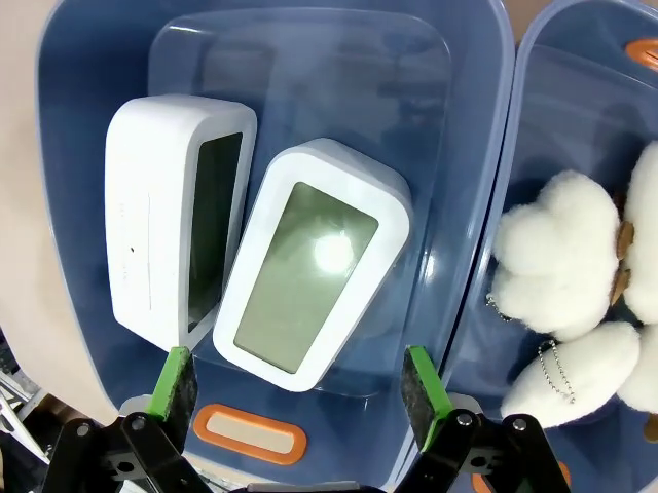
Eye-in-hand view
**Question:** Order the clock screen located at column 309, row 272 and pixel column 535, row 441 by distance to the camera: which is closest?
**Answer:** pixel column 535, row 441

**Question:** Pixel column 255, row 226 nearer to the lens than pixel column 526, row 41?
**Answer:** no

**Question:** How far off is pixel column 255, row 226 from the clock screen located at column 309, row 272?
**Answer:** about 1.3 inches

